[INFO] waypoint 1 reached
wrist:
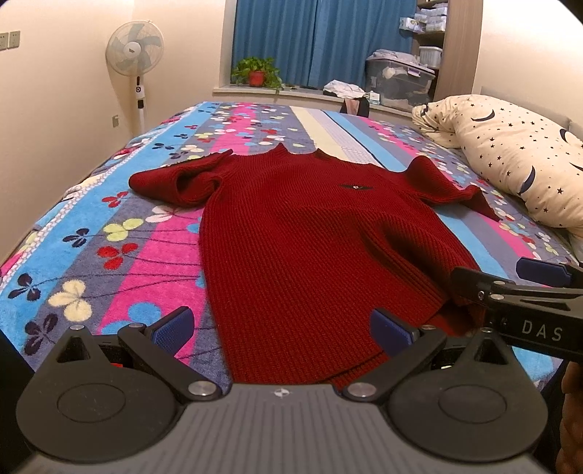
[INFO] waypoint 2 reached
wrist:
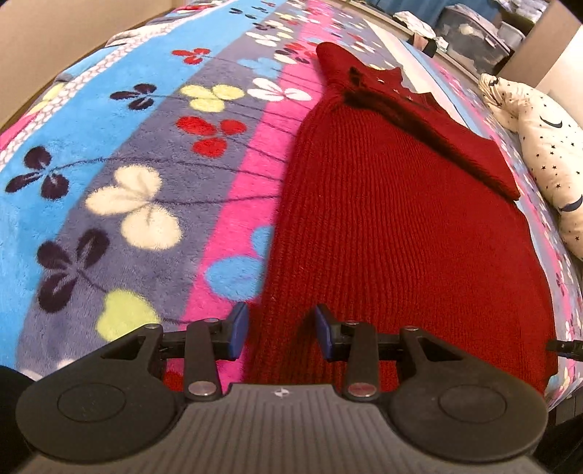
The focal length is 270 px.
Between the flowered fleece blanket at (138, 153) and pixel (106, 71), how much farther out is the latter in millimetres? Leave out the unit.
38
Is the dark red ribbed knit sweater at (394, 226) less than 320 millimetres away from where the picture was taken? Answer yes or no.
Yes.
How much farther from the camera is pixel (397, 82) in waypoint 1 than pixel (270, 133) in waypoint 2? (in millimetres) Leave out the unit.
1677
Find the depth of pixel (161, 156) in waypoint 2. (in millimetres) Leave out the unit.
191
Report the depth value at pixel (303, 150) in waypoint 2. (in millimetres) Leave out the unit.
235
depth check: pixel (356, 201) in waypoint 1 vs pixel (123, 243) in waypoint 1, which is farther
pixel (356, 201) in waypoint 1
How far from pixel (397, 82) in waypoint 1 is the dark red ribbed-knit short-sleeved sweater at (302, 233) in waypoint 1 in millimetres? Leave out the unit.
2288
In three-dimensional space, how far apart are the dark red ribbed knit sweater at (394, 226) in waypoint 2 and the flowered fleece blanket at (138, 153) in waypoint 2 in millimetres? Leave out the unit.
229
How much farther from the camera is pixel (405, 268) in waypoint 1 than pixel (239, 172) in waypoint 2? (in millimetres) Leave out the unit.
129
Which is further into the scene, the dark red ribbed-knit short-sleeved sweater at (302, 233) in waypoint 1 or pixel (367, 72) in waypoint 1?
pixel (367, 72) in waypoint 1
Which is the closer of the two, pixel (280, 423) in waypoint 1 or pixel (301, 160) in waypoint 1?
pixel (280, 423) in waypoint 1
